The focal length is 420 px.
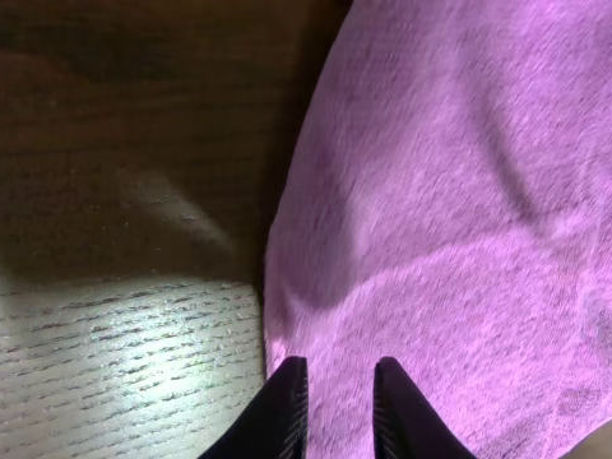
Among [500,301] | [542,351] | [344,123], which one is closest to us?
[344,123]

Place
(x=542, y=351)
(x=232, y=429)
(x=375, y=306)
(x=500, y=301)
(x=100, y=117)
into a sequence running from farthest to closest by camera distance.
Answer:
(x=542, y=351), (x=500, y=301), (x=375, y=306), (x=100, y=117), (x=232, y=429)

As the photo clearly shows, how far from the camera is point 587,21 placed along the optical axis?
4.80 inches

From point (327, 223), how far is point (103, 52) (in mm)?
62

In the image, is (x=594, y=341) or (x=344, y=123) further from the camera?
(x=594, y=341)

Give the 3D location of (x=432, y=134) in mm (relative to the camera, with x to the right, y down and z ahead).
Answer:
(36, -27, 115)

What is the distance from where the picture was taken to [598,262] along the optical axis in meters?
0.172

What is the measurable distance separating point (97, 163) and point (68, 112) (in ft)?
0.035

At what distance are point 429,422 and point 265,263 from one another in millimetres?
60

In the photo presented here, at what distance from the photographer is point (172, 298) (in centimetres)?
10.3

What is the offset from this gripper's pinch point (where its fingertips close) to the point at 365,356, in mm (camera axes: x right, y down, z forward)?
(13, 8, 40)

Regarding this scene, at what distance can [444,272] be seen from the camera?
0.139m

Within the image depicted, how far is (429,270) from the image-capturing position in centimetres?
13.6

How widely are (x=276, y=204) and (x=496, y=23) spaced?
0.257 ft

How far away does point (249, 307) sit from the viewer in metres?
0.113

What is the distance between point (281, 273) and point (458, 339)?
0.084 metres

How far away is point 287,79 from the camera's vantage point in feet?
0.309

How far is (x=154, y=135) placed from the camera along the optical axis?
0.088 metres

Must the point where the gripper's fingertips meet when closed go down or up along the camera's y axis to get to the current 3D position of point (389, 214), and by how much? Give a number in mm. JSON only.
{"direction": "up", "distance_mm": 38}

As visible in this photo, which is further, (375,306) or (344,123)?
(375,306)

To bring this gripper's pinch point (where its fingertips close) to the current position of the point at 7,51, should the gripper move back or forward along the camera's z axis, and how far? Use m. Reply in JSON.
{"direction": "back", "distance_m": 0.021}

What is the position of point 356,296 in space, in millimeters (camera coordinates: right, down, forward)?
(15, 20, 125)

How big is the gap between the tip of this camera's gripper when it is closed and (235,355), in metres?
0.034

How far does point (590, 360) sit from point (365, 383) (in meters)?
0.145

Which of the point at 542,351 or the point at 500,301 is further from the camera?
the point at 542,351

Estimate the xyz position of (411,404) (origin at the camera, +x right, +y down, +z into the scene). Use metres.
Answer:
(0.018, 0.029, 0.068)

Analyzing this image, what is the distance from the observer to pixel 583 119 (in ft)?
0.455
